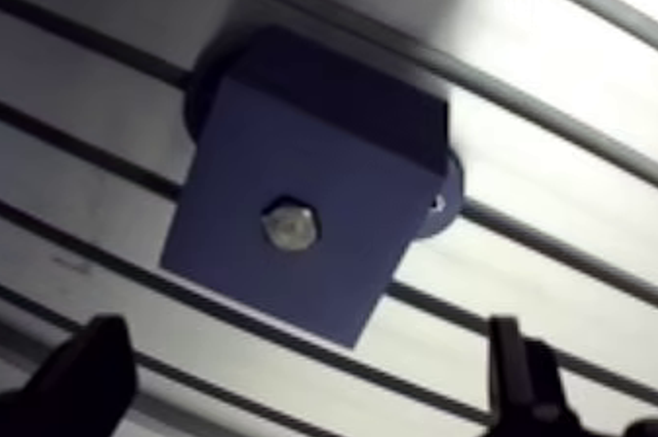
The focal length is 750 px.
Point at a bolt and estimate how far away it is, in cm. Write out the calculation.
Location: (289, 221)
Edge pixels: (262, 225), (317, 225)
Apparent size = 317 - 262 = 55 px
Physical size: about 1.8 cm
Distance = focal length * physical size / apparent size = 750 * 1.8 / 55 = 24.5 cm
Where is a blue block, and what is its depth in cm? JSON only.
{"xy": [321, 137], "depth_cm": 22.0}
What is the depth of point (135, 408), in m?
0.363
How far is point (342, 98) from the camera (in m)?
0.241
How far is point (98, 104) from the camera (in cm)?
28.9
